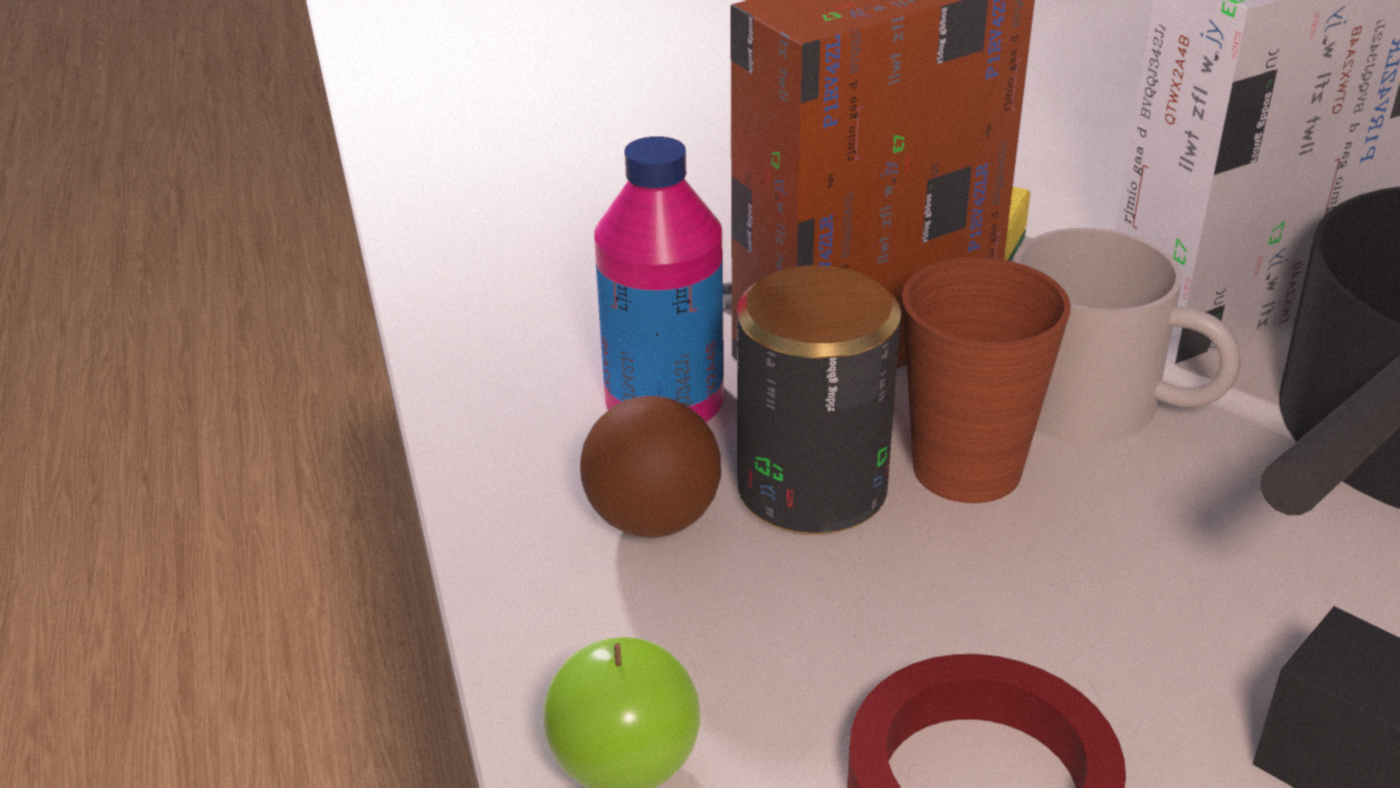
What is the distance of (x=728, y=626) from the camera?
665 mm

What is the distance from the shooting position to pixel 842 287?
27.03 inches

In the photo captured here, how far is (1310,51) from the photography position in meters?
0.742

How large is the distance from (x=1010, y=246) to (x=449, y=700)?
3.149ft

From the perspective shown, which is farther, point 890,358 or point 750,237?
point 750,237

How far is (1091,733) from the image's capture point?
1.906 ft

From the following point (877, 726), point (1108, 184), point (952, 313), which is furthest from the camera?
point (1108, 184)

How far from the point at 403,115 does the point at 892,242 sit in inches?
18.57

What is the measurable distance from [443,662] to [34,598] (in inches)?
20.18

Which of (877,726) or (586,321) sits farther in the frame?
(586,321)

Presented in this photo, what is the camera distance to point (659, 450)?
2.209 feet

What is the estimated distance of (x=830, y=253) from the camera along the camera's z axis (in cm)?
75.1

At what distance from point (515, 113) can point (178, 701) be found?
0.878m

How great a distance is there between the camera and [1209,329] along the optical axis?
28.86 inches

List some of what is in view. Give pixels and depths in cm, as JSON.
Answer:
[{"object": "box", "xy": [872, 135], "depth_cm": 72.6}, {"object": "ball", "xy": [650, 466], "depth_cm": 67.2}]

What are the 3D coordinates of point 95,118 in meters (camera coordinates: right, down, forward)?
(-1.147, -0.523, 2.841)

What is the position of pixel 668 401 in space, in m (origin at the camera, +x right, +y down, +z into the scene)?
(-0.015, 0.003, 0.695)

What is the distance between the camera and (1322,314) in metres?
0.725
